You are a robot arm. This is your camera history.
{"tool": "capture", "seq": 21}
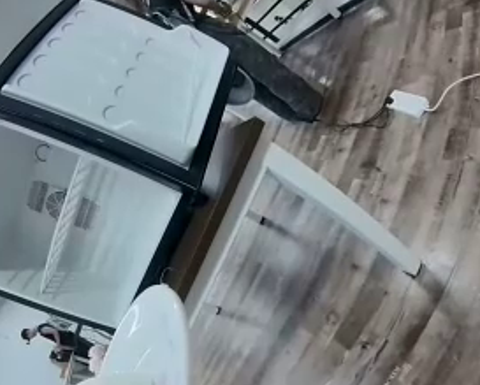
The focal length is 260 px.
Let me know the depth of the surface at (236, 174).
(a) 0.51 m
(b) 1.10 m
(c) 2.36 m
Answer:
(a) 0.51 m
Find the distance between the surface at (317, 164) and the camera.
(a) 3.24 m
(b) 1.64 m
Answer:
(b) 1.64 m
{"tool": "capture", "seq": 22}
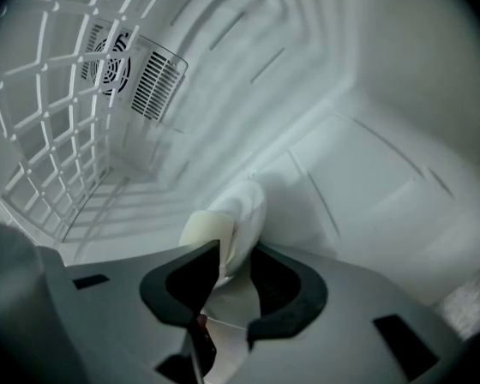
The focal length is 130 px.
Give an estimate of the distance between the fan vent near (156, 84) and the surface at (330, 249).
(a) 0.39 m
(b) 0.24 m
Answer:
(b) 0.24 m
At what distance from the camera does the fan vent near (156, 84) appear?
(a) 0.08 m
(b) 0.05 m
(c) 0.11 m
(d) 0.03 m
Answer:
(c) 0.11 m
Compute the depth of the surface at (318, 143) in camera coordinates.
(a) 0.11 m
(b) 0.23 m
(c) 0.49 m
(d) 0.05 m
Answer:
(a) 0.11 m
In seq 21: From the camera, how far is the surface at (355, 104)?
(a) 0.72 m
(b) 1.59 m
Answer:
(b) 1.59 m
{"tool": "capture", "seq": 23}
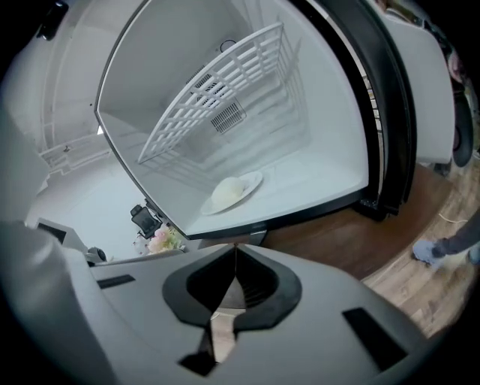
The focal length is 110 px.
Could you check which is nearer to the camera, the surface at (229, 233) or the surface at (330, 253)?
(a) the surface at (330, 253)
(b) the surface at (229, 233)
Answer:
(a) the surface at (330, 253)
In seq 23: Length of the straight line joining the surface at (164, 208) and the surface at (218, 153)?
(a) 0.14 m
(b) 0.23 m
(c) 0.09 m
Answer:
(b) 0.23 m
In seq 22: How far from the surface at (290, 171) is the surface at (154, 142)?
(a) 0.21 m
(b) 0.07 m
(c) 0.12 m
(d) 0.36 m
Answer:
(a) 0.21 m
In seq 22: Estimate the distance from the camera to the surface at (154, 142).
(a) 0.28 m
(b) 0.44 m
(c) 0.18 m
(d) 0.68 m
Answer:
(c) 0.18 m
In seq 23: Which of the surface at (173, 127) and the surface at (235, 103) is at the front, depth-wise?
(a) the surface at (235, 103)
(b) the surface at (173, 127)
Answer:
(b) the surface at (173, 127)
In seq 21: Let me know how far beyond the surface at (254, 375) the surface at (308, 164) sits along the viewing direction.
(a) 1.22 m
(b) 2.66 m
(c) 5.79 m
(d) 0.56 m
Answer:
(d) 0.56 m
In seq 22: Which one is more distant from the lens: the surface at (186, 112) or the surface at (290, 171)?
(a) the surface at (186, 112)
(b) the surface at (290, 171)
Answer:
(a) the surface at (186, 112)
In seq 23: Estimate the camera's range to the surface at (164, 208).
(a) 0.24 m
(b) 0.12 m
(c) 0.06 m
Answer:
(a) 0.24 m
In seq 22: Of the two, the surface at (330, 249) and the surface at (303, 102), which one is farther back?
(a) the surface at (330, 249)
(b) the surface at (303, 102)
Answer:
(b) the surface at (303, 102)
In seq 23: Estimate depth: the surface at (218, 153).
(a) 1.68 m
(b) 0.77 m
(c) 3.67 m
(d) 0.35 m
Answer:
(d) 0.35 m
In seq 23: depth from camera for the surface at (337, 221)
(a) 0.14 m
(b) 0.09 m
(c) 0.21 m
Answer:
(a) 0.14 m
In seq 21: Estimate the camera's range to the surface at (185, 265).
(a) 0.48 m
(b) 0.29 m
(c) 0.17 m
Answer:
(a) 0.48 m
